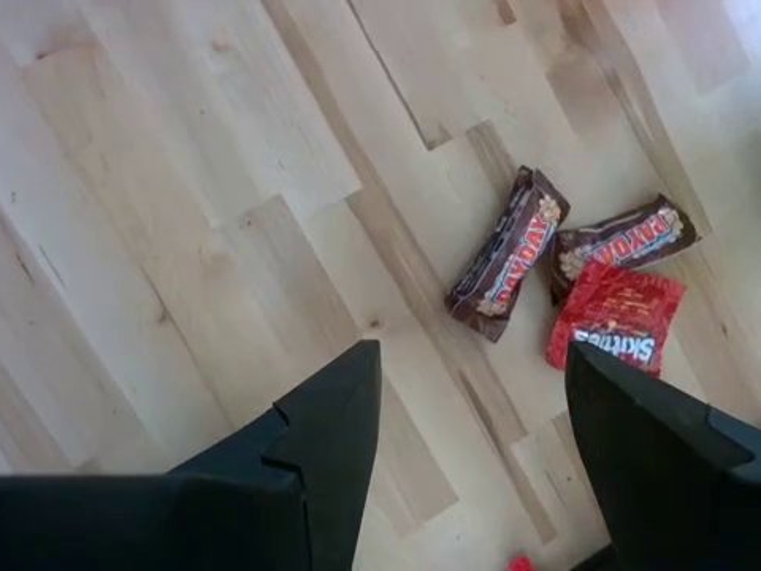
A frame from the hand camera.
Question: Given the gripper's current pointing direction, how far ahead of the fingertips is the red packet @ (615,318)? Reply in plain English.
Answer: The forward offset of the red packet @ (615,318) from the gripper's fingertips along the gripper's axis is 19.5cm.

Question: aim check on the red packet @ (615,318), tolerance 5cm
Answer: No

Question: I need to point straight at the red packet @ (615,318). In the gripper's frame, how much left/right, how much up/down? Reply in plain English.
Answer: In the gripper's frame, pointing the fingers straight at the red packet @ (615,318) calls for a shift of 9.9cm to the right and 7.7cm down.

